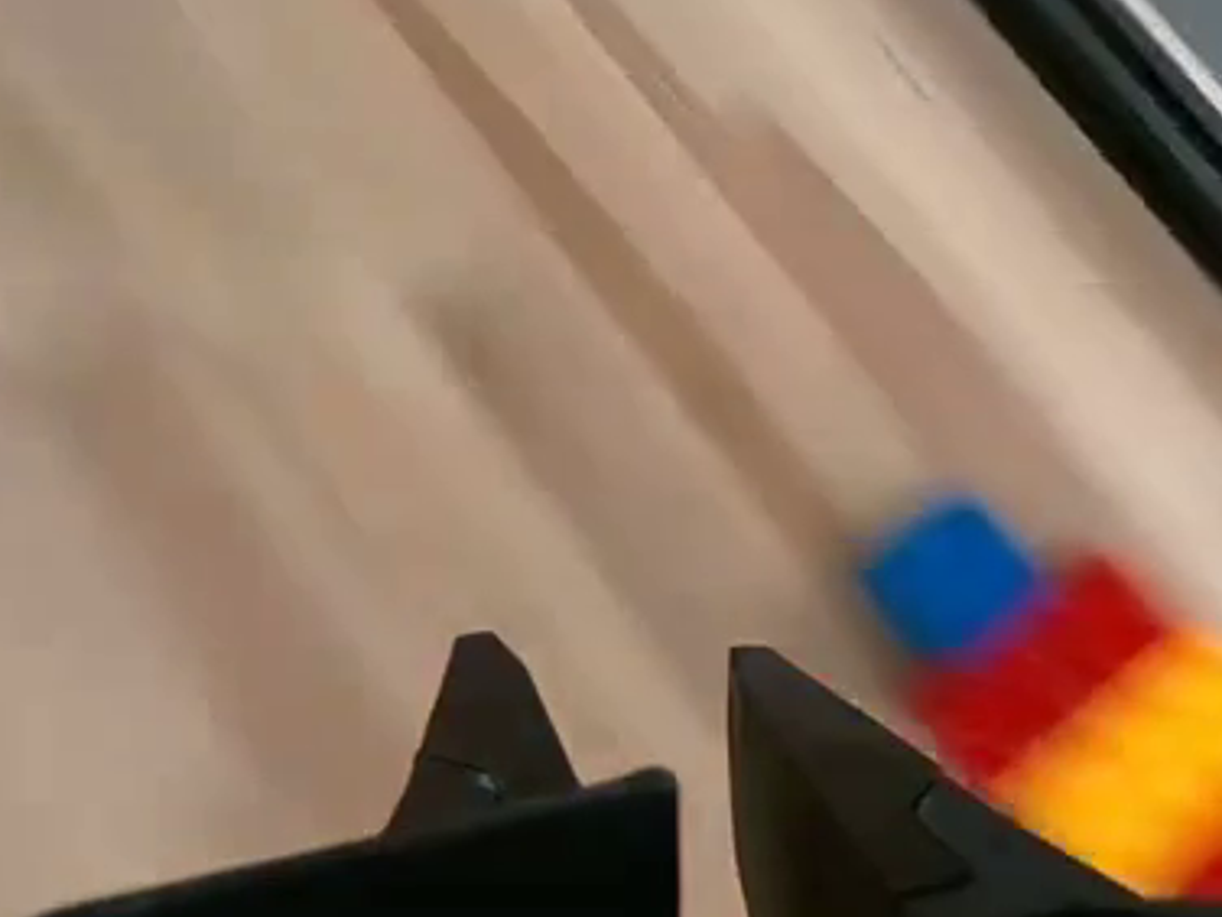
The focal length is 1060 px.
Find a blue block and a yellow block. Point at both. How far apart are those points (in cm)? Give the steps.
Blue block: at (953, 573), depth ~ 25.2 cm
Yellow block: at (1139, 785), depth ~ 24.2 cm
Difference in the image plane ~ 6.3 cm
Depth difference = 25.2 - 24.2 = 1.0 cm
Distance = sqrt(difference in the image plane**2 + depth difference**2) = sqrt(6.3**2 + 1.0**2) = 6.4 cm
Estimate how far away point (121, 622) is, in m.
0.245
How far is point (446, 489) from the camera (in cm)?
25.8
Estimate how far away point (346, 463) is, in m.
0.257
